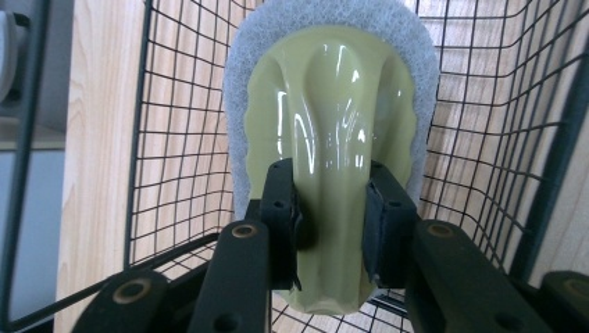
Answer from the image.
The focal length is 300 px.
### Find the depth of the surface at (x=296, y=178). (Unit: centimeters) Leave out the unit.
8.4

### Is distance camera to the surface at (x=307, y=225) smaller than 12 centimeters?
Yes.

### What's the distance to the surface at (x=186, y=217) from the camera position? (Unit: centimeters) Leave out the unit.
22.7

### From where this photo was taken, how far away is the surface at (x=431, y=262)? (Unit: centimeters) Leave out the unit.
6.1

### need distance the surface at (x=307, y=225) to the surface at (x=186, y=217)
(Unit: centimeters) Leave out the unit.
16.7

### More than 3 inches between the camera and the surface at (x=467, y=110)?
Yes.

